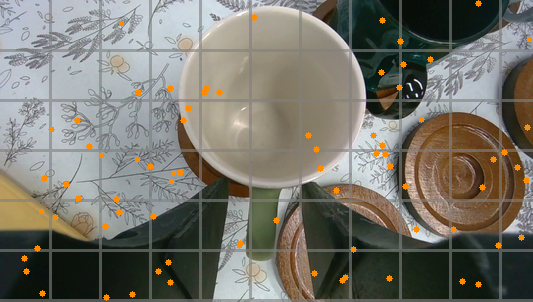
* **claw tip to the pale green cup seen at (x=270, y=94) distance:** 0.062m
